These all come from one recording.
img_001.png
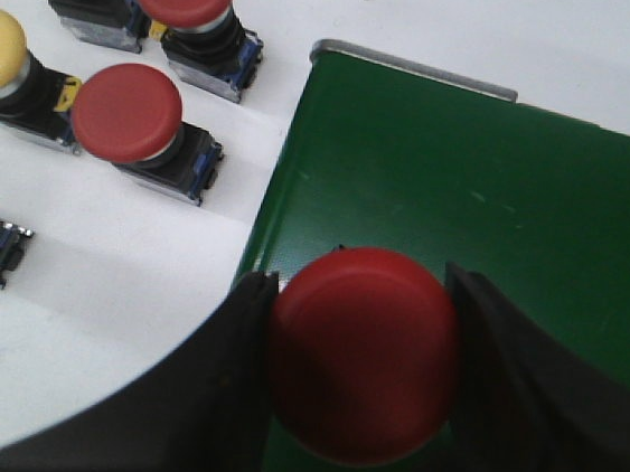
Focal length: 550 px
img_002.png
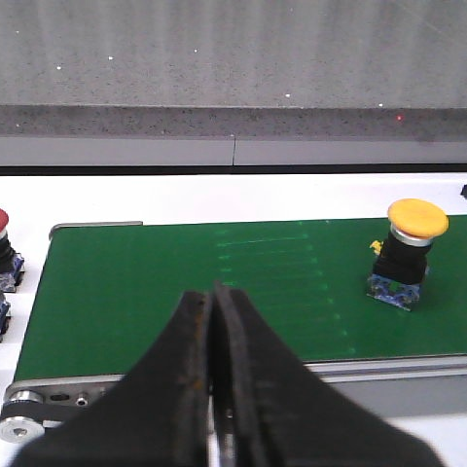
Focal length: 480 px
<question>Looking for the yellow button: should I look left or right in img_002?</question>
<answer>Right</answer>
